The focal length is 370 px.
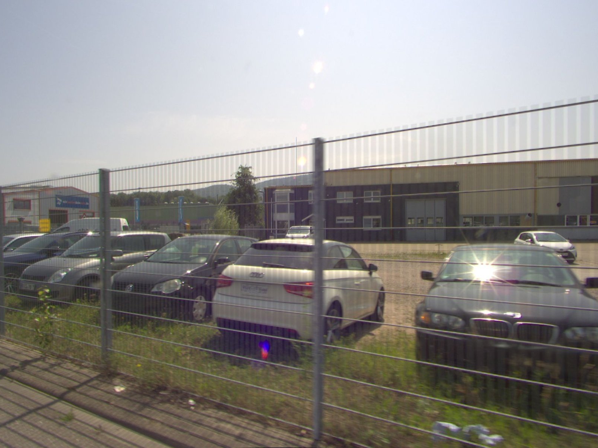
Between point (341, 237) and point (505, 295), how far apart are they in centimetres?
215

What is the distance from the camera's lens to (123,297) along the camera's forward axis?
5.48 metres

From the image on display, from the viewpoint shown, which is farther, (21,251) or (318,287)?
(21,251)

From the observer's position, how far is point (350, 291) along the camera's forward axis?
16.8 feet

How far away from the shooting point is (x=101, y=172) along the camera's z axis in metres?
3.75

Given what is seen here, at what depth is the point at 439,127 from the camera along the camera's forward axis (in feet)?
7.37

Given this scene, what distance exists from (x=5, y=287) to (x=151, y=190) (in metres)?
3.30

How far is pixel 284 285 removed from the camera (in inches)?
173

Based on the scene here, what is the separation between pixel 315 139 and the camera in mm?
2580

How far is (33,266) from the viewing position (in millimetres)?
4542

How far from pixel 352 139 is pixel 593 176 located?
1922 inches

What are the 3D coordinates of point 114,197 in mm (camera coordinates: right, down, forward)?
(-1923, -267, 3741)

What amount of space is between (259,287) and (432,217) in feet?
135

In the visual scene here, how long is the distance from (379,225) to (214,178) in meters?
46.0

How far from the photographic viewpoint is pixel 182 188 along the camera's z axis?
10.6ft

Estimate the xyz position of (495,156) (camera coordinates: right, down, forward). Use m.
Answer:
(1.09, -0.36, 2.11)

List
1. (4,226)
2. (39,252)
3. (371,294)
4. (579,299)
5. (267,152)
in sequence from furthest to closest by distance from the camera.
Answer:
1. (371,294)
2. (4,226)
3. (39,252)
4. (579,299)
5. (267,152)

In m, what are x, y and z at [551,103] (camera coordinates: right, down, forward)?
(1.23, -0.57, 1.88)

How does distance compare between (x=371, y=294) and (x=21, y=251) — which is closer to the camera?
(x=21, y=251)

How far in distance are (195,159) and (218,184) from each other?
32 cm

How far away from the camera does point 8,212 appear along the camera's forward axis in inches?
188

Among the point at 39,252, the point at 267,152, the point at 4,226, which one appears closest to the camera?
the point at 267,152
